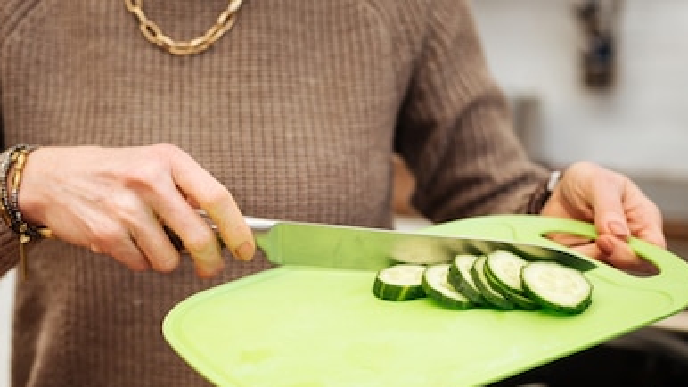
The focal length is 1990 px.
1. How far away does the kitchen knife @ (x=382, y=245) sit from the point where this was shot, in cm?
The kitchen knife @ (x=382, y=245) sits about 135.0 centimeters away.
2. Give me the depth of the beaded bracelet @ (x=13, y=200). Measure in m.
Its depth is about 1.446 meters.
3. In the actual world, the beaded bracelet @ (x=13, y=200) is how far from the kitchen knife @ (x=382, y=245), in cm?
Looks like 28.5 centimeters.
